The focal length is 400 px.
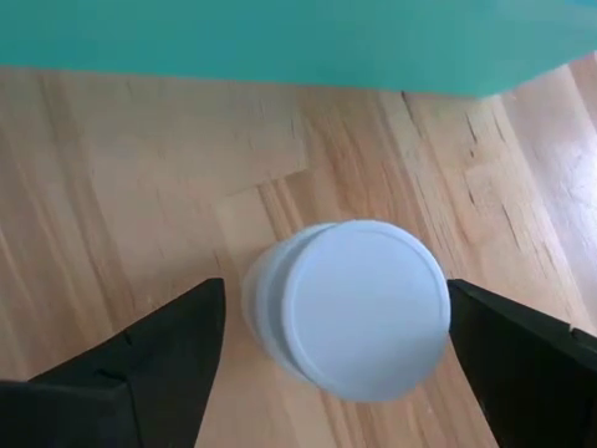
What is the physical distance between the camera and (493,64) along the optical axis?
14.2 cm

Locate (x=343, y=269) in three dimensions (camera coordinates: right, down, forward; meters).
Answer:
(0.009, 0.009, 0.082)

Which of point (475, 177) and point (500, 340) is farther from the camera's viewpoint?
point (475, 177)

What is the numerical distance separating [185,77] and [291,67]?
1.51 inches

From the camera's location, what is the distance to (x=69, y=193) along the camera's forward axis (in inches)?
5.23

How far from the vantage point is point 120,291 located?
0.433 feet

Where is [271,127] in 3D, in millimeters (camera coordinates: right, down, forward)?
(-10, -36, 151)

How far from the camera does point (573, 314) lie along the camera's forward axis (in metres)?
0.168

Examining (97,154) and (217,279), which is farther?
(97,154)

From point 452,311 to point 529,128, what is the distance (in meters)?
0.117

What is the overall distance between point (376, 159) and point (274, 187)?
4.2 centimetres

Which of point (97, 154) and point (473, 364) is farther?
point (97, 154)

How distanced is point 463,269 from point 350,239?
9.6 centimetres

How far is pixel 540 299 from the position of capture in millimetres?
166

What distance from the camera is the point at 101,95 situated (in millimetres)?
140

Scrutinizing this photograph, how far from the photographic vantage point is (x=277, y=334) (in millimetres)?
83

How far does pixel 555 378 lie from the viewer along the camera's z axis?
0.067 metres

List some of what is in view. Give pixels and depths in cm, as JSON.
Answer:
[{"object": "white pill bottle", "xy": [351, 305], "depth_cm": 8.2}]
